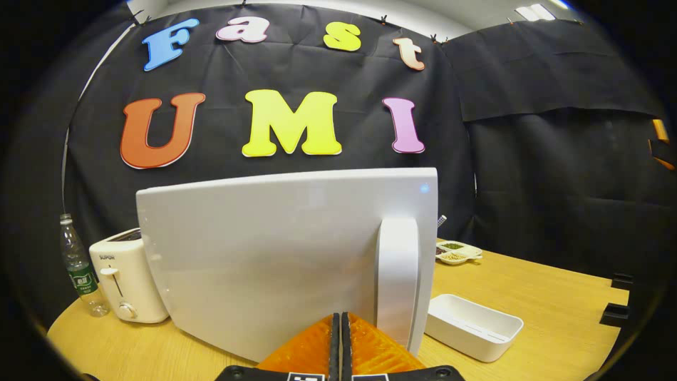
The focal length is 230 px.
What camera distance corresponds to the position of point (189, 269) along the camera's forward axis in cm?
15.7

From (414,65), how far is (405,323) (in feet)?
4.076

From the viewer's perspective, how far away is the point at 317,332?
4.17 inches

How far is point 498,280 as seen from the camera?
364 millimetres

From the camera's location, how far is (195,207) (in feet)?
0.487

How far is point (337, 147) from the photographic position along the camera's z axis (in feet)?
2.617

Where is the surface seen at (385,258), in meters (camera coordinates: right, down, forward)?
(0.024, 0.039, 0.110)

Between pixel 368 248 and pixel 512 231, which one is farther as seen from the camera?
pixel 512 231

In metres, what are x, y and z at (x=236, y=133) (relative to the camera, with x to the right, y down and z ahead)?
(-0.330, -0.216, 0.670)

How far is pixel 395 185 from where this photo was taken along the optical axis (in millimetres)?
129

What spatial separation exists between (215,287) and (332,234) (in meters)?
0.117

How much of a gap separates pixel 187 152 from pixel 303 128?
1.312 ft

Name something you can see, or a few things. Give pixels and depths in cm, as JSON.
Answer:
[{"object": "microwave door", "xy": [279, 254], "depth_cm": 14.0}]

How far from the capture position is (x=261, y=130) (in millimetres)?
702

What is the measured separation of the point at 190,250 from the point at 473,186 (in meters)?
1.170

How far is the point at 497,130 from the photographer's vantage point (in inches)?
34.38

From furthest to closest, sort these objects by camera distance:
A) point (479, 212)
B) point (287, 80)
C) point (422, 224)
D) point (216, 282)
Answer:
point (479, 212) > point (287, 80) > point (216, 282) > point (422, 224)

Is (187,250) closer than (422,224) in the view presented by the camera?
No
